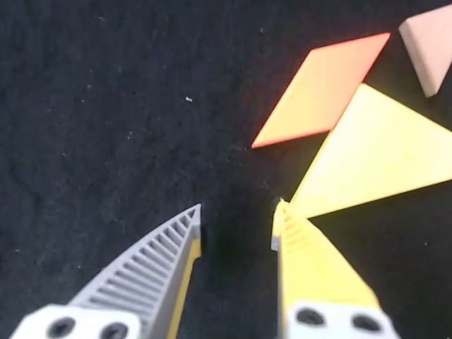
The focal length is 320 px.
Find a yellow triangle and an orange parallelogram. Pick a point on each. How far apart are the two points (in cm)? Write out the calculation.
Yellow triangle: pixel (382, 156), depth: about 13.5 cm
Orange parallelogram: pixel (322, 88), depth: about 13.9 cm
Gap in the image plane: about 3.8 cm
Depth gap = 13.9 - 13.5 = 0.4 cm
Total distance = sqrt(gap in the image plane^2 + depth gap^2) = sqrt(3.8^2 + 0.4^2) = 3.8 cm
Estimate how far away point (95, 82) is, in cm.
14.5
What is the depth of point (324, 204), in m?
0.14
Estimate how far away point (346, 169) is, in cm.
13.6
